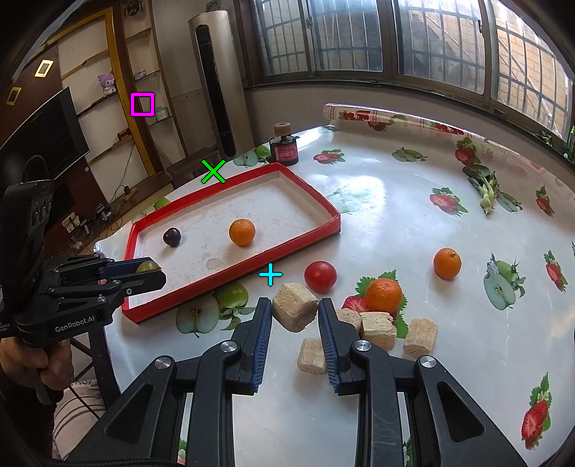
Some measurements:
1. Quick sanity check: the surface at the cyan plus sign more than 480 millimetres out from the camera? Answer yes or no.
No.
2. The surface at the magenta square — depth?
Roughly 1320 millimetres.
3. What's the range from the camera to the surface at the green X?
Roughly 436 millimetres.
